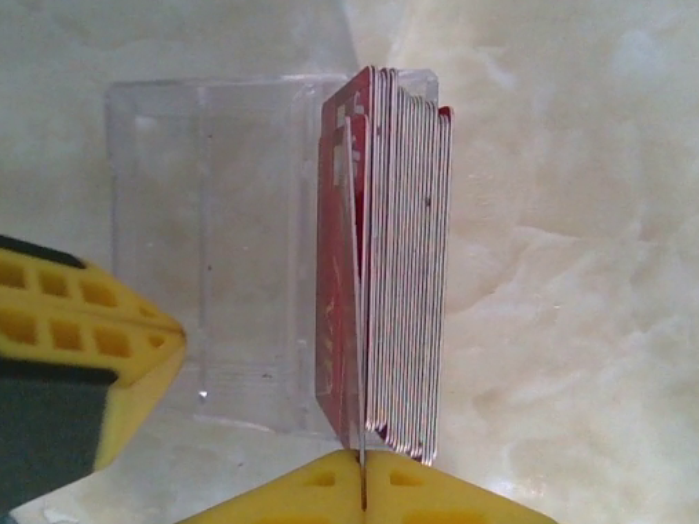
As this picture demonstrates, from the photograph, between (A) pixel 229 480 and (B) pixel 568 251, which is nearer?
(B) pixel 568 251

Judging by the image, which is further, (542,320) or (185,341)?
(542,320)

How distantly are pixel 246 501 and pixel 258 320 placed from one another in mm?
145

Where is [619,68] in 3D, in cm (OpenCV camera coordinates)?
(9.7, -6.9, 19.3)

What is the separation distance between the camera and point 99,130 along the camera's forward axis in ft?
0.706

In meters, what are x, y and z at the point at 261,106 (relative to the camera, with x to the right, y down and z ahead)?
(-0.034, -0.059, 0.208)

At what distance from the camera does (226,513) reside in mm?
69

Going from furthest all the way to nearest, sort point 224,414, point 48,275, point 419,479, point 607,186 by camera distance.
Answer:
point 224,414 > point 607,186 > point 48,275 > point 419,479

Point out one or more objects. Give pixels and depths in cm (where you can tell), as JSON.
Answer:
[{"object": "clear stand", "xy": [204, 255]}, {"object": "credit cards", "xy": [404, 255], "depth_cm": 12.7}]

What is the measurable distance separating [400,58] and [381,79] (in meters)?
0.085

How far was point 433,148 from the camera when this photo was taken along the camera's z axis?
0.125 meters

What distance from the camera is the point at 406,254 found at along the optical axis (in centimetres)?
12.7

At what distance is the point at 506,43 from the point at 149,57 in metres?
0.135

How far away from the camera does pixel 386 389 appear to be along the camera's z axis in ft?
0.424

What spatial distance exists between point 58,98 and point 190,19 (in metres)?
0.062

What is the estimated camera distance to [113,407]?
0.432ft

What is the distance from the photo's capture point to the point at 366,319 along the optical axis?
12.7 centimetres

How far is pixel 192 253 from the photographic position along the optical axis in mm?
216
